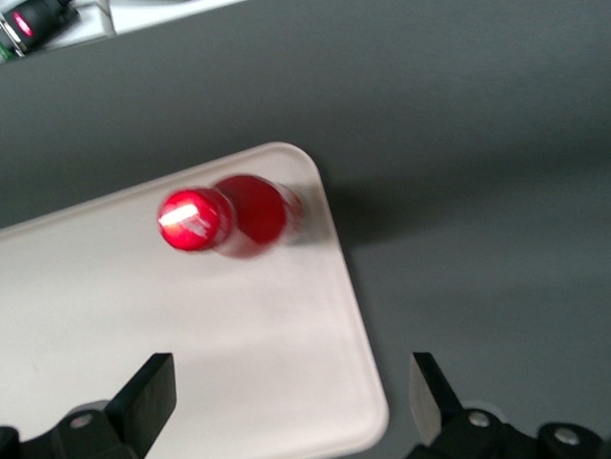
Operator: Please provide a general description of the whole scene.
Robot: A pale tray with rounded corners rests on a dark grey surface, and a bottle with a red cap and red label is on the tray. Two black gripper fingers are visible along the bottom edge of the view. Part of a dark device with a glowing light appears in the upper left corner.
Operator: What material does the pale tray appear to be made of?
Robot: It appears to be plastic.
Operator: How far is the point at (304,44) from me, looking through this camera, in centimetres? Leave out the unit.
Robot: 33.1
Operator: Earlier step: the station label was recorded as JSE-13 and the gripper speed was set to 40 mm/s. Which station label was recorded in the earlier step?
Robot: JSE-13
